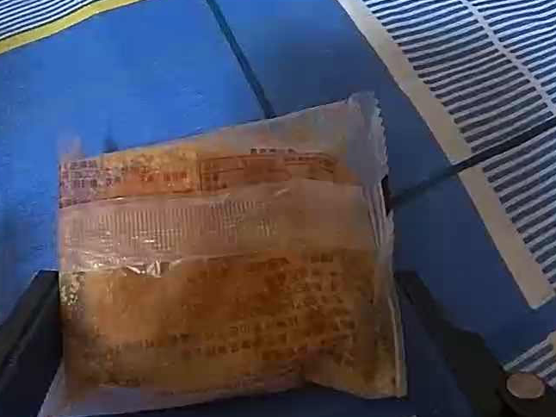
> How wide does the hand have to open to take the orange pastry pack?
7.3 cm
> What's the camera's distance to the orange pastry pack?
10.5 cm
